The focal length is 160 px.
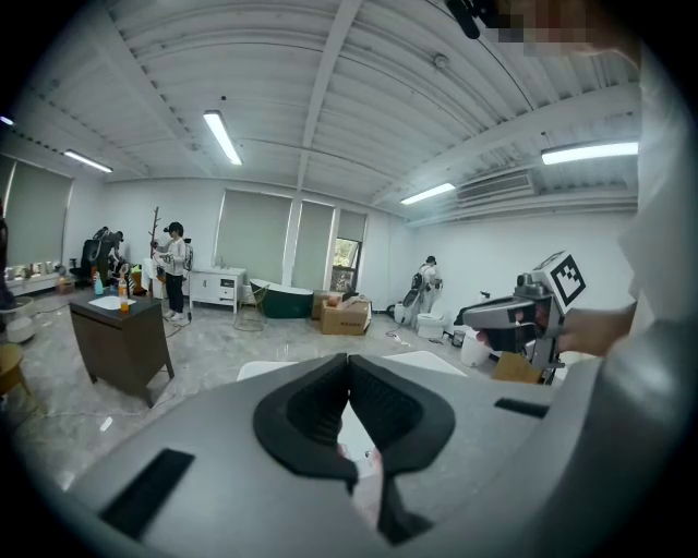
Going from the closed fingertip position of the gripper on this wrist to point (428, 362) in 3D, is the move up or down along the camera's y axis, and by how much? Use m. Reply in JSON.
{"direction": "down", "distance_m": 0.669}

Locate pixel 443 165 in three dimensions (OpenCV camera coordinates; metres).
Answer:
(1.304, -1.544, 1.837)

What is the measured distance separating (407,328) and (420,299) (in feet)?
2.605

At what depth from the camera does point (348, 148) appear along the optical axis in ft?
6.904

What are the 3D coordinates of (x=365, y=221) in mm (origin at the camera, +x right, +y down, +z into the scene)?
(444, -1457, 4249)

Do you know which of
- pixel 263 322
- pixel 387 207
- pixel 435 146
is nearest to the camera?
pixel 435 146

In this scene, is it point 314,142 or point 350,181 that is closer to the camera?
point 314,142

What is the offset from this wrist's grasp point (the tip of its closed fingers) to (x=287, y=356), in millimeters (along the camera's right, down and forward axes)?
(-797, 981, 1787)

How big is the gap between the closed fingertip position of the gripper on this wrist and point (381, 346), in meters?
2.775

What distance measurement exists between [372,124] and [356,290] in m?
3.563

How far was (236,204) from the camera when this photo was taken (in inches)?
121.92

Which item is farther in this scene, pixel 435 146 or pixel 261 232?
pixel 261 232

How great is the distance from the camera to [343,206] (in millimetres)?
3985

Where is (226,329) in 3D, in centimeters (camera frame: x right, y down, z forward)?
(-194.8, 85.3, 217.8)

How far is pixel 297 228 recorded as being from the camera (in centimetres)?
364.1

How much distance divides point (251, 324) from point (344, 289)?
245.9 centimetres

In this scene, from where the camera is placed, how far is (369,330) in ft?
10.432

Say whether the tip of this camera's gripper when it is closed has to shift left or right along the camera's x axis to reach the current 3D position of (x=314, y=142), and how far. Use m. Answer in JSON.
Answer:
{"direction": "left", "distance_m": 0.516}

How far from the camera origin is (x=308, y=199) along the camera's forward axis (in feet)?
11.993

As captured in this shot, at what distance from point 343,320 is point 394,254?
8.786 feet

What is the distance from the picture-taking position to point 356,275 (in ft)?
14.479

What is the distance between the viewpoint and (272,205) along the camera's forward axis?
11.161 ft

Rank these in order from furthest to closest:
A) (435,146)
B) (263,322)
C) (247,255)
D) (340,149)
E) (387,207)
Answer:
(387,207)
(247,255)
(263,322)
(340,149)
(435,146)

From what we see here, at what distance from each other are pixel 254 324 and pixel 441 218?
4336 millimetres

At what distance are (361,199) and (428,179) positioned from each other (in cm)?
168.4

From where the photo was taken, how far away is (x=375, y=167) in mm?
2538
